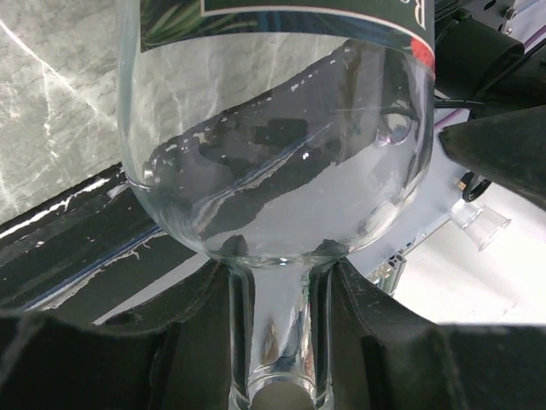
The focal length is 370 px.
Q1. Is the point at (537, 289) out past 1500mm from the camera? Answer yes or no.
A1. No

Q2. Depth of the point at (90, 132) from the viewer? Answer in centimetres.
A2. 20.2cm

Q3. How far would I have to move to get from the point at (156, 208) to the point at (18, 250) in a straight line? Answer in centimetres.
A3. 18.0cm

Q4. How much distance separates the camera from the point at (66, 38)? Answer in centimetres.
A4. 16.7cm

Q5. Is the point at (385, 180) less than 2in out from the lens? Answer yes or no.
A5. No

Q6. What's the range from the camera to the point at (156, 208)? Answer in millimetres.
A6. 92mm

